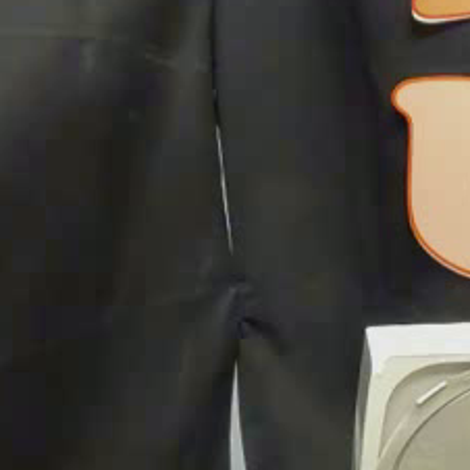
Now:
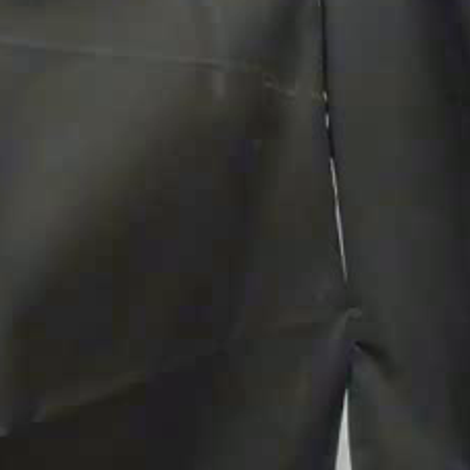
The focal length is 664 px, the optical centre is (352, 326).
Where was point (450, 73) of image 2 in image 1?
[341, 41]
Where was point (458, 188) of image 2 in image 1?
[347, 157]
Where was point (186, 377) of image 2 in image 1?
[53, 362]
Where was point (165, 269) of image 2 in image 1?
[27, 250]
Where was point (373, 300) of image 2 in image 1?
[258, 277]
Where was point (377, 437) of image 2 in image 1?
[270, 415]
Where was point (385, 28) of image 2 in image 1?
out of view
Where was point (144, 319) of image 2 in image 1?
[5, 303]
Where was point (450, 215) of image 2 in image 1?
[336, 188]
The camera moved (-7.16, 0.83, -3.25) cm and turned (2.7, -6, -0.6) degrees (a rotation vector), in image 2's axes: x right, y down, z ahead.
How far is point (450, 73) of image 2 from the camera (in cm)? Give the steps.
Match in image 1: (341, 41)
Lens distortion: too large to triangulate
Estimated depth: about 96.8 cm
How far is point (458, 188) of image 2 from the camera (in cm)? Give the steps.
Match in image 1: (347, 157)
Lens distortion: too large to triangulate
Estimated depth: about 100.0 cm
